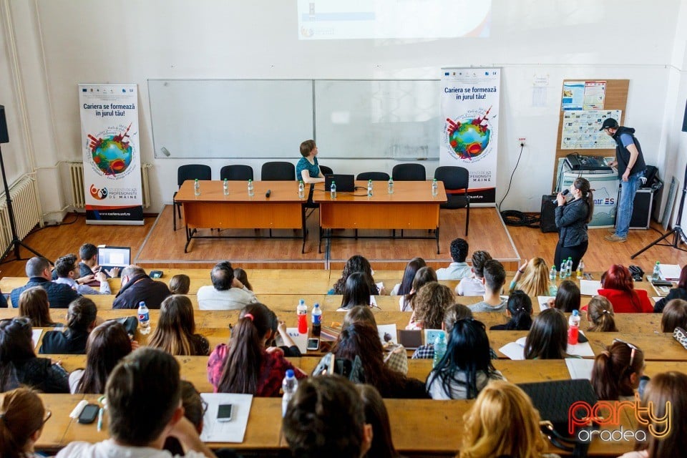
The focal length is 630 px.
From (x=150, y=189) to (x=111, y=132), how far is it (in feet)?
3.23

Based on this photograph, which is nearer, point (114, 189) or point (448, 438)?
point (448, 438)

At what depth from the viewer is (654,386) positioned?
2.55m

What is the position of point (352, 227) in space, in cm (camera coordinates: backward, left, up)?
(-805, -11, 1)

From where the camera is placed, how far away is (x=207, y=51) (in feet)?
28.7

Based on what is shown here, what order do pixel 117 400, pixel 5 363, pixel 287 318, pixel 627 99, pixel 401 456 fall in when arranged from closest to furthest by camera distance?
pixel 117 400, pixel 401 456, pixel 5 363, pixel 287 318, pixel 627 99

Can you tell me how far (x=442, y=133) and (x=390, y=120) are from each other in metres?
0.78

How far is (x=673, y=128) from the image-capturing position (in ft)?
28.5

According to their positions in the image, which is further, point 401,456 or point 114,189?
point 114,189

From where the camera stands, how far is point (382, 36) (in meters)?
8.67

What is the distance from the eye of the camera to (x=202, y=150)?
9211mm

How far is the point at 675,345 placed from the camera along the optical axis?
4.02 metres

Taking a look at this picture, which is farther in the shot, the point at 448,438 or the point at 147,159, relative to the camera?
the point at 147,159

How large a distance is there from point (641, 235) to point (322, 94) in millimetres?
4859

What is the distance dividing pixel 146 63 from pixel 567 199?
19.3 feet

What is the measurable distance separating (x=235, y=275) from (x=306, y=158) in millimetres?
3120

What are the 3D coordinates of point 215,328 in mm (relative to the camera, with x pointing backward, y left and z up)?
(-4508, 921, -711)

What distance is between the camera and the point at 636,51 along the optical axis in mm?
8641

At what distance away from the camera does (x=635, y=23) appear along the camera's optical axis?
28.0 ft

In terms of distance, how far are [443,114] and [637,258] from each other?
3.25 m

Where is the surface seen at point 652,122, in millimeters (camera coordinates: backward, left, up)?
(-8922, -4383, 1519)

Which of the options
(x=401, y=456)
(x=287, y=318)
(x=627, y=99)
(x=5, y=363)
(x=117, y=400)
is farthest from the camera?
(x=627, y=99)

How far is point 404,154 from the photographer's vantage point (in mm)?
9234
